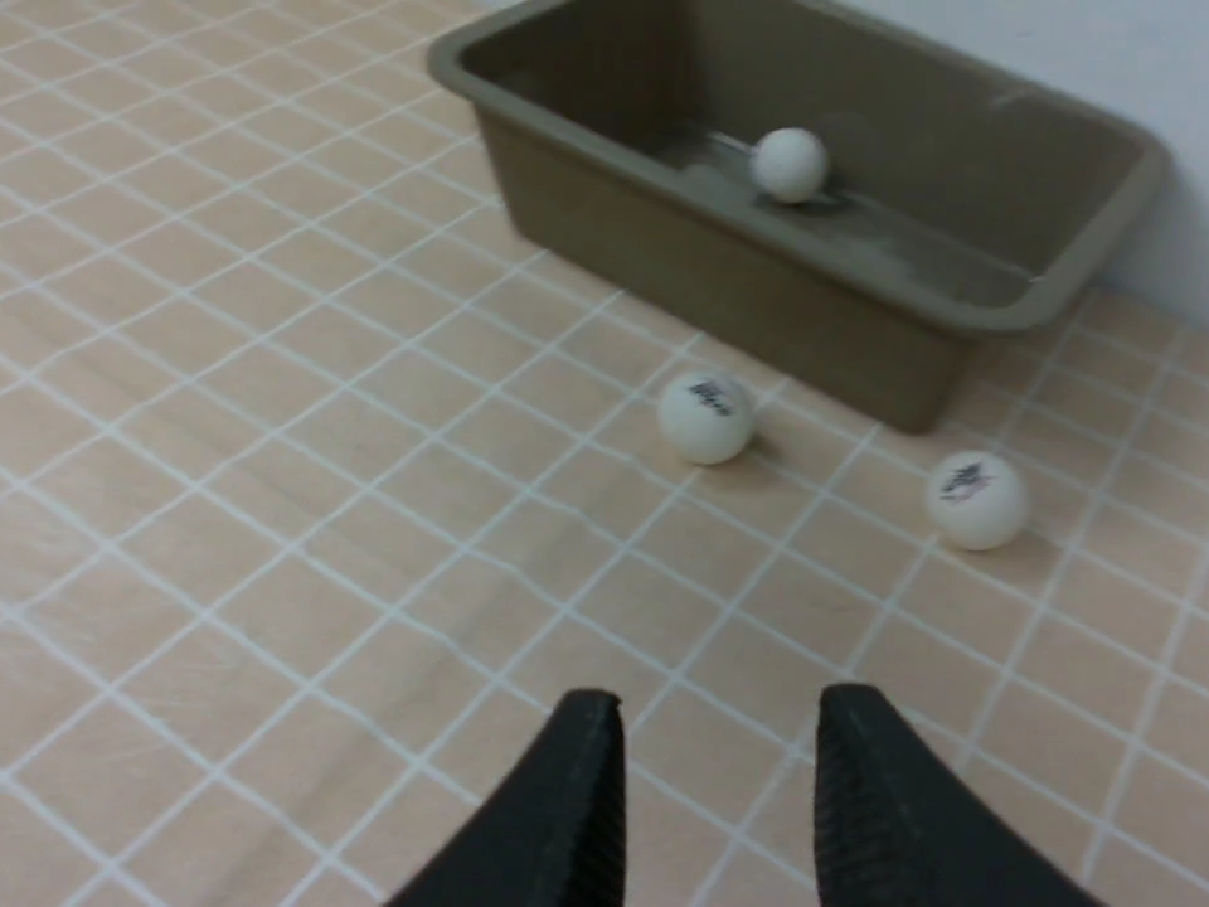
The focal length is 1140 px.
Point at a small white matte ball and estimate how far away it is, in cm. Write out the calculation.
Pixel: (790, 153)
Endpoints: (751, 166), (828, 166)
Apparent size = 828 - 751 = 77 px
Physical size ~ 4.2 cm
Distance from the camera = focal length * physical size / apparent size = 1140 * 4.2 / 77 = 62.2 cm
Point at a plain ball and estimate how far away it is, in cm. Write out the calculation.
Pixel: (974, 489)
Endpoints: (951, 456), (1003, 543)
Apparent size = sqrt((1003 - 951)**2 + (543 - 456)**2) = 101 px
Physical size ~ 4.0 cm
Distance from the camera = focal length * physical size / apparent size = 1140 * 4.0 / 101 = 45.1 cm
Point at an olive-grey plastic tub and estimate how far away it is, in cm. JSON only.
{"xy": [996, 178], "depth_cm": 60.9}
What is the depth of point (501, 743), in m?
0.378
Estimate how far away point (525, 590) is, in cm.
42.4
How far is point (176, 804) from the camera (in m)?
0.350
